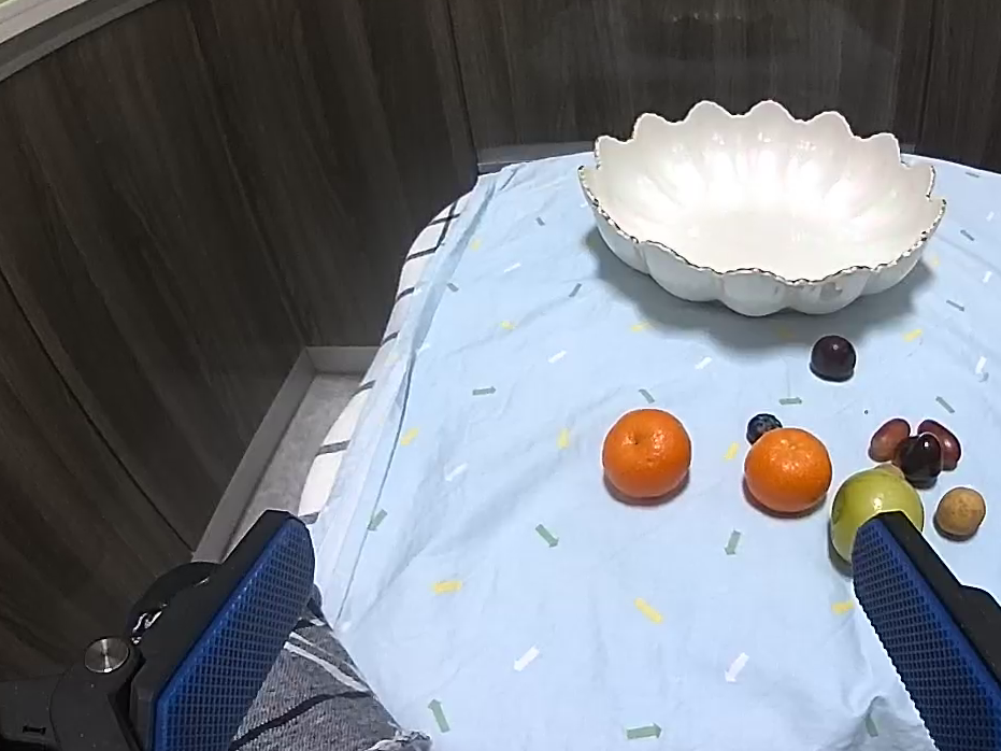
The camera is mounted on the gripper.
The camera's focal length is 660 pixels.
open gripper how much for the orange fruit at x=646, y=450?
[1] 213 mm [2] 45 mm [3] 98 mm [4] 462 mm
2

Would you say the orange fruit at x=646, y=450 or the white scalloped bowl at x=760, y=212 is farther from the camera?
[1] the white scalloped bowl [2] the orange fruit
1

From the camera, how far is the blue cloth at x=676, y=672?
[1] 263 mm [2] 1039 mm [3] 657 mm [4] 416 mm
1

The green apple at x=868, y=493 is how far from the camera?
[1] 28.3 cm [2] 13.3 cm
1

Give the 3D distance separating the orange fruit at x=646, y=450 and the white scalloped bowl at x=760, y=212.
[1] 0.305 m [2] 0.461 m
1

